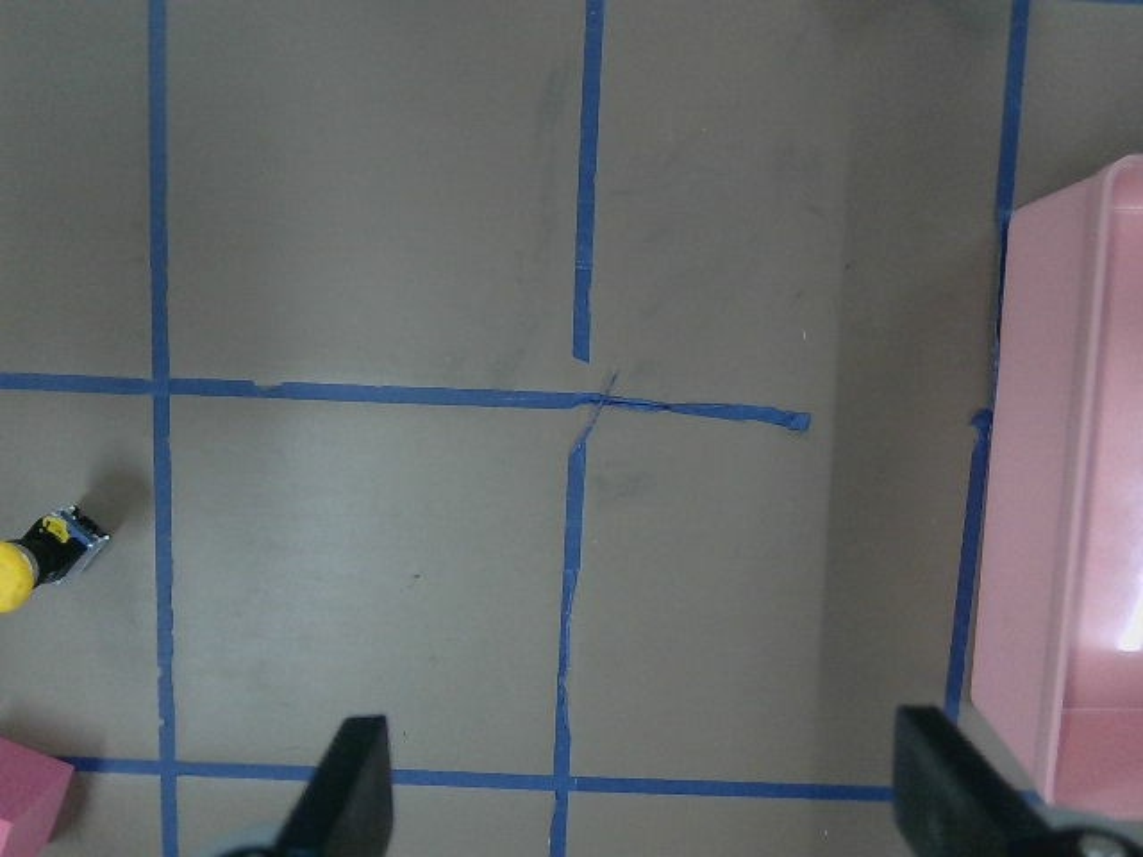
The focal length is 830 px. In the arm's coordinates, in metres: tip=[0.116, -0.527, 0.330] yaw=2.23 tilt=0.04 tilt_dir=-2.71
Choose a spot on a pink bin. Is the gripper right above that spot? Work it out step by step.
Pink bin: pixel (1058, 661)
Going straight down, the gripper lands at: (595, 495)
Error right in the picture ~ 0.220 m
Error up in the picture ~ -0.072 m
Picture right, in the arm's axes = (cos(yaw), sin(yaw)) = (cos(2.23), sin(2.23)) = (-0.612, 0.790)
Picture up, in the arm's axes = (-sin(yaw), cos(yaw)) = (-0.790, -0.612)
Move = error right * picture right + error up * picture up = 0.220 * (-0.612, 0.790) + (-0.072) * (-0.790, -0.612) = (-0.078, 0.218) m
New position = tip + move = (0.116, -0.527) + (-0.078, 0.218) = (0.038, -0.309) m
Length of the move = sqrt((-0.078)**2 + 0.218**2) = 0.232 m
Lined up (within 0.02 m)? 0.232 >= 0.02, so no
